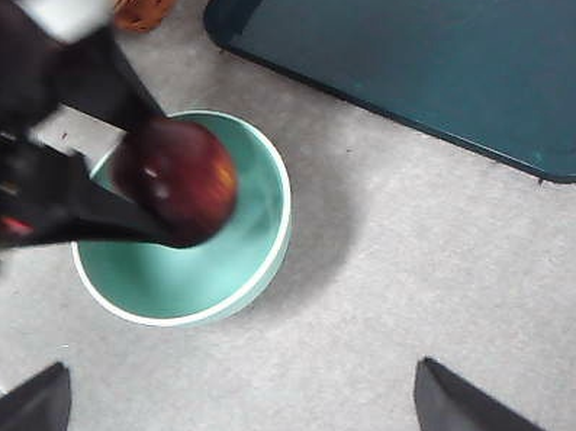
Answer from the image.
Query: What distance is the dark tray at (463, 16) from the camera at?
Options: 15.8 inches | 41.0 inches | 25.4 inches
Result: 15.8 inches
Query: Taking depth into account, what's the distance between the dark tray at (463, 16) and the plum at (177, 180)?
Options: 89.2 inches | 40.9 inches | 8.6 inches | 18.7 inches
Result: 8.6 inches
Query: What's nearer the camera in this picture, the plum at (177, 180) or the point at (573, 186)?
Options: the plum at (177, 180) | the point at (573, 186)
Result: the plum at (177, 180)
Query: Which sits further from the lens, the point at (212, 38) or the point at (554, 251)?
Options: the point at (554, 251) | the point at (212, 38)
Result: the point at (212, 38)
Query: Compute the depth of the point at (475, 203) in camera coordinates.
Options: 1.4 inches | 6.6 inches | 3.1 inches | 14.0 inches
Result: 14.0 inches
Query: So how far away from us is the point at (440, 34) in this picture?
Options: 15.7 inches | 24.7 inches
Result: 15.7 inches
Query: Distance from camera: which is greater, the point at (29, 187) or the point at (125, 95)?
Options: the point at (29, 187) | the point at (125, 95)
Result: the point at (125, 95)
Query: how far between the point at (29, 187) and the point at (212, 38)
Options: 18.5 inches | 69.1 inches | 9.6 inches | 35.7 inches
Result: 9.6 inches
